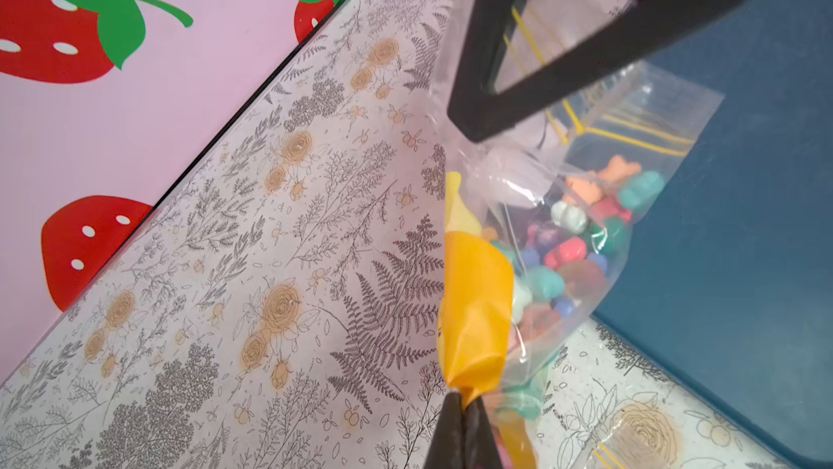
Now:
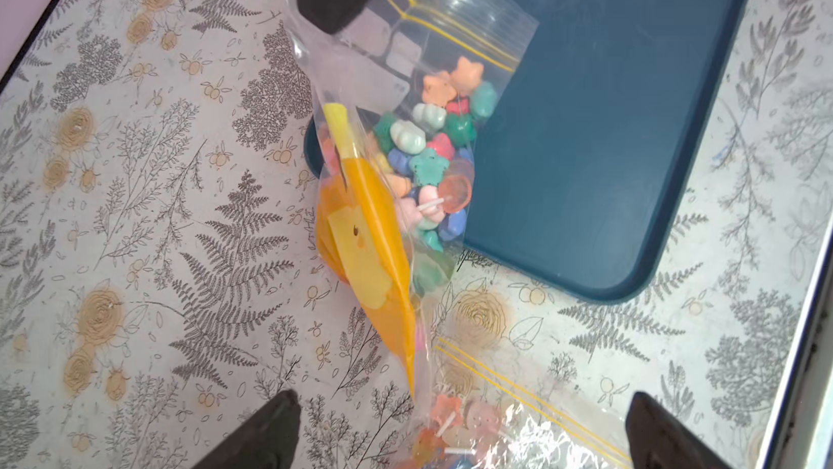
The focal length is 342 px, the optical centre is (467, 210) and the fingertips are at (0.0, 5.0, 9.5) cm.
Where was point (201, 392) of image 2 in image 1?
[348, 409]
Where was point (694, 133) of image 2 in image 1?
out of view
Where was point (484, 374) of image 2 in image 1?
out of view
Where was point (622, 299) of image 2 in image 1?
out of view
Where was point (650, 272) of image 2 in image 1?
out of view
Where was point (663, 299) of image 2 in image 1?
out of view
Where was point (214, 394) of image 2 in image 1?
[359, 414]
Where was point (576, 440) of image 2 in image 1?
out of view
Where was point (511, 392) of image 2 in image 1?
out of view
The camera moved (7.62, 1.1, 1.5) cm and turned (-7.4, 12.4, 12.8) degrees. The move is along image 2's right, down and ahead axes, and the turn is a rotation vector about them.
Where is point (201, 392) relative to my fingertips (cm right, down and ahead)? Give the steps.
Match in image 1: (348, 409)
Lens distortion: small
Corrected for the turn = (348, 409) rotated by (7.4, -12.4, -12.8) degrees = (315, 397)
Shift in x = 315 - 201 = 114 px
Pixels from centre = 315 - 467 = -152 px
Depth = (focal length × move right - pixels from centre × move ahead) / shift = (342 × 7.62 - (-152) × 1.5) / 114 = (2606.04 - (-228)) / 114 = 2834.04 / 114 = 24.9 cm
Right of the camera ≈ -19.4 cm
Down from the camera ≈ 12.4 cm
From the fingertips = (right, down, depth) - fingertips = (-19.4, 12.4, 24.9) - (0.0, 5.0, 9.5) = (-19.4, 7.4, 15.4) cm
If I closed now, would that point be between the fingertips? no
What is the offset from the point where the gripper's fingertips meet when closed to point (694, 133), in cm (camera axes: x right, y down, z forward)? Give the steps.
Match in image 1: out of view, so can't triangulate
Estimated depth ≈ 22.9 cm
Right of the camera ≈ 15.3 cm
Down from the camera ≈ -4.8 cm
From the fingertips = (right, down, depth) - fingertips = (15.3, -4.8, 22.9) - (0.0, 5.0, 9.5) = (15.3, -9.8, 13.4) cm
If I closed now, would that point be between the fingertips? no
